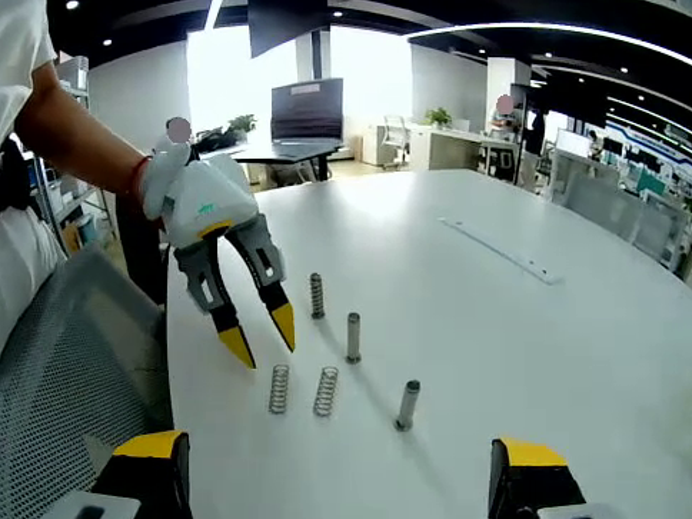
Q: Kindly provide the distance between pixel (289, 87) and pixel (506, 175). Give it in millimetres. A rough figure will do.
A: ~3765 millimeters
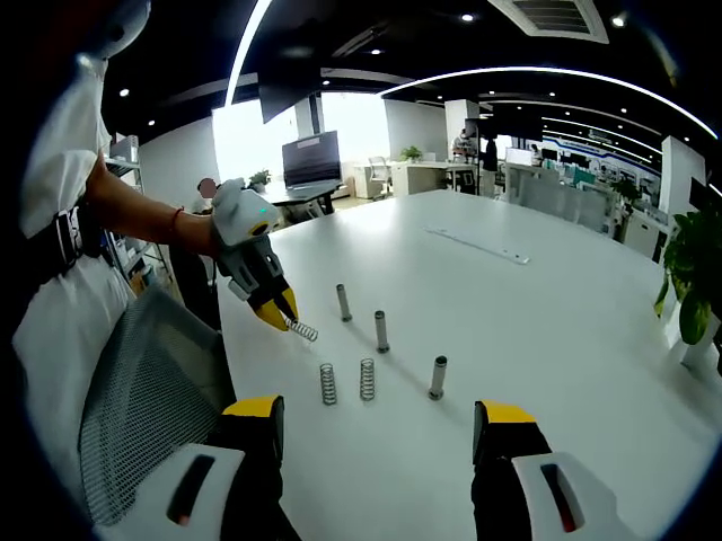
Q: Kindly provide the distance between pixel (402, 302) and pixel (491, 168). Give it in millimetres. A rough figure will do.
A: ~4263 millimeters
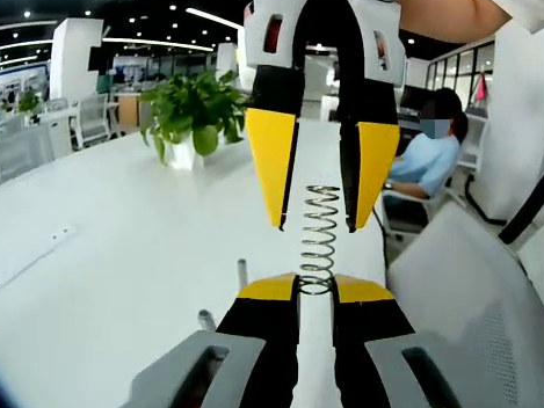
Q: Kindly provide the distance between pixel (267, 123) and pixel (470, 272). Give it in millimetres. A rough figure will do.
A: ~279 millimeters
